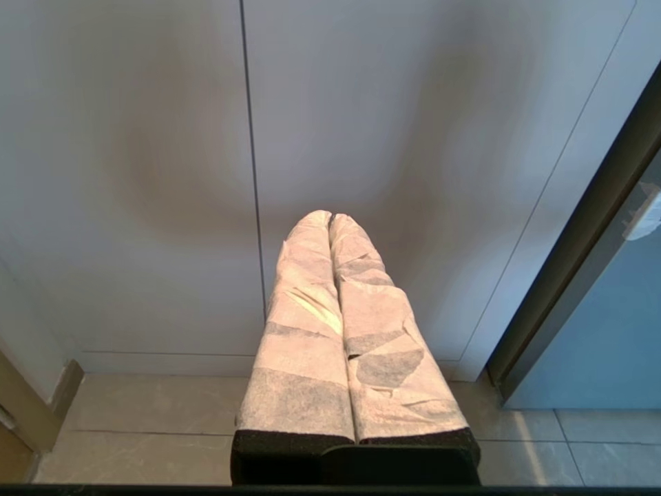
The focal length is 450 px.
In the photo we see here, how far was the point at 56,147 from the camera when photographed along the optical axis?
2.074 ft

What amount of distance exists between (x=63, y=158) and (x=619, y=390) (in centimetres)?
122.2

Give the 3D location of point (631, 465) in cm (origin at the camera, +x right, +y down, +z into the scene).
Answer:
(66.5, 48.7, 108.4)

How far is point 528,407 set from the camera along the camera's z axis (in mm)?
1136

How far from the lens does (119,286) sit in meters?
0.863

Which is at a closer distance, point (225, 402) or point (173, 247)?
point (173, 247)

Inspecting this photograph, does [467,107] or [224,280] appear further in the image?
[224,280]

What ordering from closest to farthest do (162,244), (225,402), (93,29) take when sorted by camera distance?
(93,29) < (162,244) < (225,402)

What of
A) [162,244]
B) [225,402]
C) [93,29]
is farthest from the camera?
[225,402]

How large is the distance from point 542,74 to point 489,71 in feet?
0.228

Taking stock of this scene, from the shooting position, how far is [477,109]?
2.130ft

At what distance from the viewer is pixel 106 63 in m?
0.555

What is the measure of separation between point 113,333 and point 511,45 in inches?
36.32

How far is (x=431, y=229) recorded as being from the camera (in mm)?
805

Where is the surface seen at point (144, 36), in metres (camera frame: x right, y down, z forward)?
(-0.229, -0.258, 0.537)

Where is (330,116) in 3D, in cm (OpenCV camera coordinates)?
(-0.5, -18.4, 63.8)

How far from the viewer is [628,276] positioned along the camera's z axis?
0.792 meters

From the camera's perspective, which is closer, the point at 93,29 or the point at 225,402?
the point at 93,29

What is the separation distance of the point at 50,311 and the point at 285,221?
55.9 centimetres

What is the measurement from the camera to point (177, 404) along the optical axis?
3.528ft

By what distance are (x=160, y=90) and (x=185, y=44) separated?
0.242 feet

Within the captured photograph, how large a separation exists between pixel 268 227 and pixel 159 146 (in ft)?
0.739

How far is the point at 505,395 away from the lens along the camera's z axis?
1.119 metres
